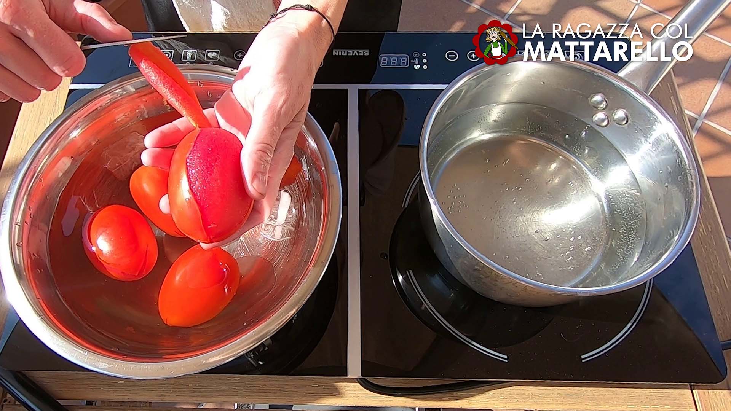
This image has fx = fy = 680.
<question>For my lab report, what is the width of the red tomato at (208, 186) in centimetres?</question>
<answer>5.1 cm</answer>
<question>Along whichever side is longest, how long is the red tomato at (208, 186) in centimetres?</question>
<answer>7.4 cm</answer>
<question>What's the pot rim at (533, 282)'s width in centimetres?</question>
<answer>20.3 cm</answer>
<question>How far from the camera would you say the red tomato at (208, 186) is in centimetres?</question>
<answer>43.5 cm</answer>
